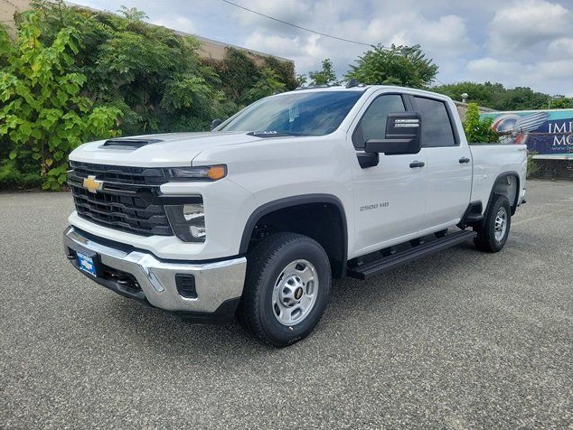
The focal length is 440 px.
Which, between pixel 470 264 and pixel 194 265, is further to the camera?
pixel 470 264

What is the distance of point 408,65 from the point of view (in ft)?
51.0

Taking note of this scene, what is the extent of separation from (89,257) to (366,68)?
14291 mm

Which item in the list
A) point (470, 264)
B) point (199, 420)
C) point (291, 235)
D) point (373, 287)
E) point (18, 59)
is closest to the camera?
point (199, 420)

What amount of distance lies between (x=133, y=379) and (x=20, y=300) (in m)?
1.91

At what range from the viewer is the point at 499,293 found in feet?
14.1

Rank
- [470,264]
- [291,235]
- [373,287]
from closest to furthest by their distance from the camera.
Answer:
[291,235] < [373,287] < [470,264]

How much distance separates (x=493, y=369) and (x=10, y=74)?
1034 centimetres

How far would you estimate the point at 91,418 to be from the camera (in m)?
2.35

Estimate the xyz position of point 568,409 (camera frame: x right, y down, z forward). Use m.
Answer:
(1.57, 1.09, 2.46)

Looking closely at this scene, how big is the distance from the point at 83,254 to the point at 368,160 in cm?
222

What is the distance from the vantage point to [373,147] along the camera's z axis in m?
3.33

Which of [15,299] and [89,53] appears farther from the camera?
[89,53]

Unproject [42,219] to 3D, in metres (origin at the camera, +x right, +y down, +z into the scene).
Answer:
(-4.15, 0.07, 7.51)

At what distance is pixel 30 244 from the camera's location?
19.3 ft

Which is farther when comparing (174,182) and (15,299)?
(15,299)

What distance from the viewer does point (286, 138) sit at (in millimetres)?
3102

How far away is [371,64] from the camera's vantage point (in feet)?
51.2

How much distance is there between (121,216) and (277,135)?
4.06ft

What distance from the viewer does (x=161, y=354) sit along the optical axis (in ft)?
9.94

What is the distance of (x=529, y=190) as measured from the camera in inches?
547

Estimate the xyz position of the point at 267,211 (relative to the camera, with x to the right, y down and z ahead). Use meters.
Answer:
(-0.12, -0.02, 2.83)

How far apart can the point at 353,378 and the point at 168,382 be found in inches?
45.1
